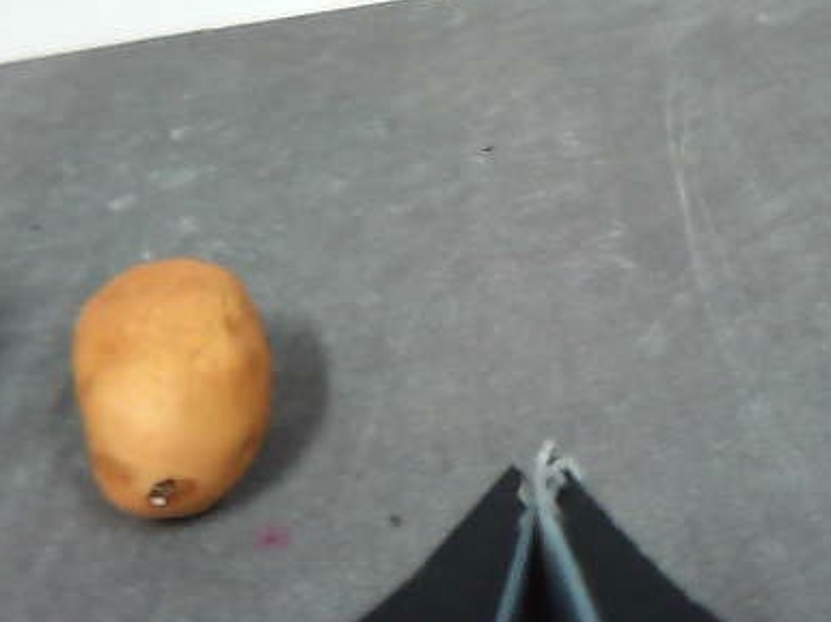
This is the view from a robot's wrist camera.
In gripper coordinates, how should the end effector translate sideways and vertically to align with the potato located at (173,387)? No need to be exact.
4 inches to the left and 2 inches down
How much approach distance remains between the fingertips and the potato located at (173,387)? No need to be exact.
5 inches
